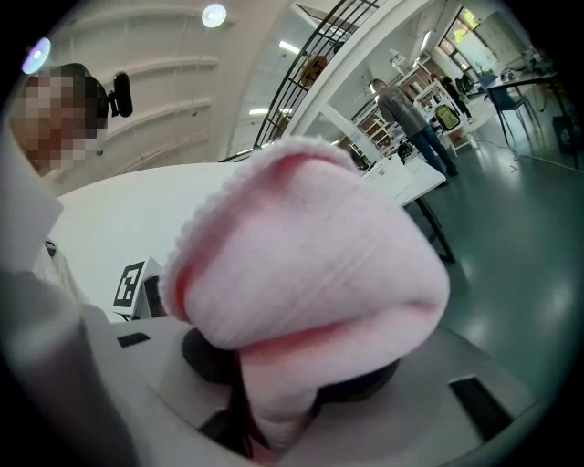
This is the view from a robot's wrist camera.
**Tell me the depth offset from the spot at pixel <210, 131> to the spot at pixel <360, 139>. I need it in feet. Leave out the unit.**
-7.0

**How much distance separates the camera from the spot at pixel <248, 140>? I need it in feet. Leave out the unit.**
21.9

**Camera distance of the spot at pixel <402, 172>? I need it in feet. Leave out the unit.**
2.4

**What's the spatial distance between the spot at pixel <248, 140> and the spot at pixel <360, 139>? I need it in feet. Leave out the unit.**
21.2

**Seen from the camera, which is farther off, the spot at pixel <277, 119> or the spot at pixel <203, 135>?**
spot at pixel <203, 135>

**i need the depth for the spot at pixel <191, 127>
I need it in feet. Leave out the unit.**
12.6

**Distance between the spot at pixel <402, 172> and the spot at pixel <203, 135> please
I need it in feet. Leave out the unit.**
22.8

